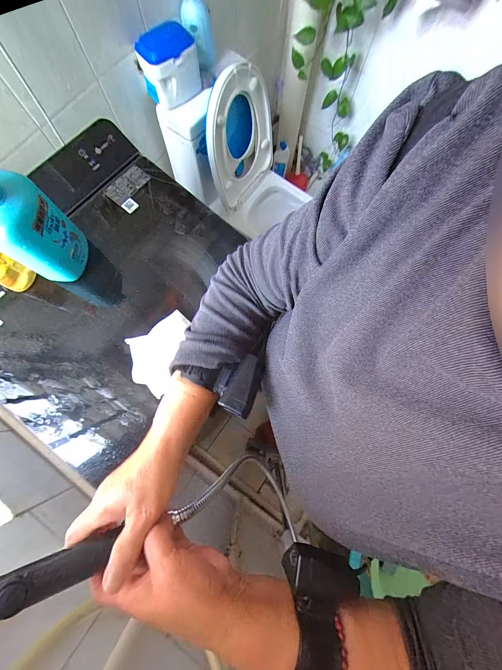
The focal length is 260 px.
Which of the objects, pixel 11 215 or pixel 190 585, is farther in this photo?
pixel 11 215

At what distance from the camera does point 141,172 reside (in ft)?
1.81

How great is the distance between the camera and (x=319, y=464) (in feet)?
0.82

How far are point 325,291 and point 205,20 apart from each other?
1099 millimetres

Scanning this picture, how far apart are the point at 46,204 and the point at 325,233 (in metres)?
0.43

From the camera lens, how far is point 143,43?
69.9 cm

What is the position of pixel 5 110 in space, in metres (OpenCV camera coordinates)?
(-0.559, -0.510, 0.592)

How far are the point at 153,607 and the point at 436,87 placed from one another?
1.413ft

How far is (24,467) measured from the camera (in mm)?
530

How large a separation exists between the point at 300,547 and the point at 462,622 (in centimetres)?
12.4

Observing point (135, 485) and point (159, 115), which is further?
point (159, 115)

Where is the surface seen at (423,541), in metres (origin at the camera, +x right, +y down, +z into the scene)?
(0.116, 0.138, 0.175)

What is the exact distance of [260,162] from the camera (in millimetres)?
1132

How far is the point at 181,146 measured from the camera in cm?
89.9

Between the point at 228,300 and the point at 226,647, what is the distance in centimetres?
30.5

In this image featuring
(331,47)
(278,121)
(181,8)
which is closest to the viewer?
(181,8)

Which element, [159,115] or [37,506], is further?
[159,115]

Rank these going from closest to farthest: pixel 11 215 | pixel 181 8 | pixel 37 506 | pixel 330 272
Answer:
1. pixel 330 272
2. pixel 11 215
3. pixel 37 506
4. pixel 181 8

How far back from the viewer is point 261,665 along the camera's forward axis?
206mm

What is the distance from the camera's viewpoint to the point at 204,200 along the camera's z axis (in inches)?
43.33

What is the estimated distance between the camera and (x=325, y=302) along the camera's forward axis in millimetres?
232

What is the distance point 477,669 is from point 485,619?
35 millimetres

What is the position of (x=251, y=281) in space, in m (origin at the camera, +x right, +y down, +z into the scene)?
(0.000, -0.062, 0.299)
